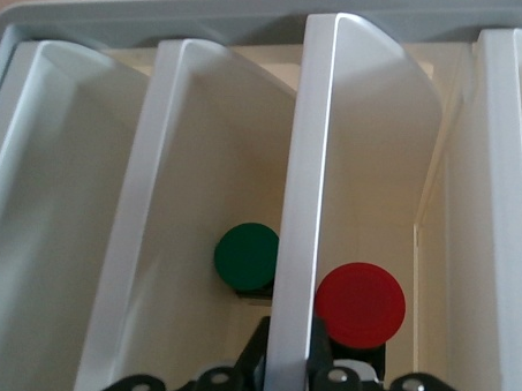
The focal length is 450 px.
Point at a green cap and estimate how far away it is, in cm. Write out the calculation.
Location: (248, 256)
Endpoints: (240, 295), (249, 223)
Apparent size = √((249 − 240)² + (295 − 223)²) = 73 px
Real size ≈ 4.0 cm
Distance = focal length × real size ÷ apparent size = 450 × 4.0 ÷ 73 = 24.7 cm
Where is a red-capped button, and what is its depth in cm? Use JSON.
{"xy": [360, 305], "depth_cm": 19.6}
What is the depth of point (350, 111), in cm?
22.8
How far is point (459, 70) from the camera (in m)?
0.200
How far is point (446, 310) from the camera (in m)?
0.204
